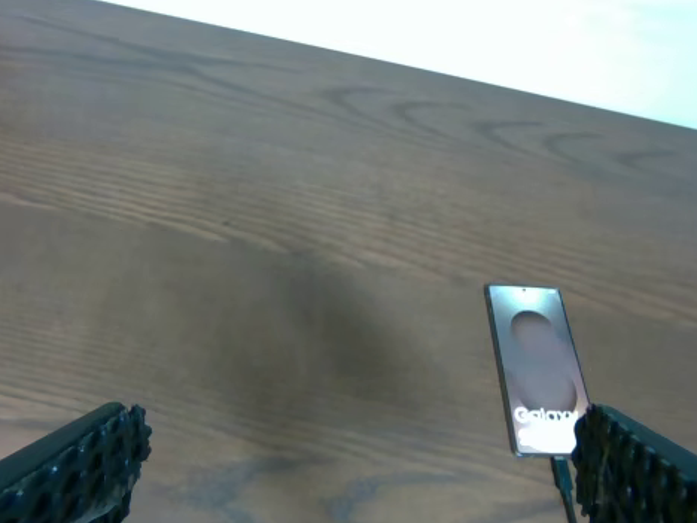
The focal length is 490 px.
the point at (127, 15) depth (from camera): 25.5 in
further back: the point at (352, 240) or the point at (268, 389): the point at (352, 240)
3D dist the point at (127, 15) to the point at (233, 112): 9.2 in
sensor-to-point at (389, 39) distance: 25.5 in
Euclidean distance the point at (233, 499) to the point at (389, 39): 22.6 in
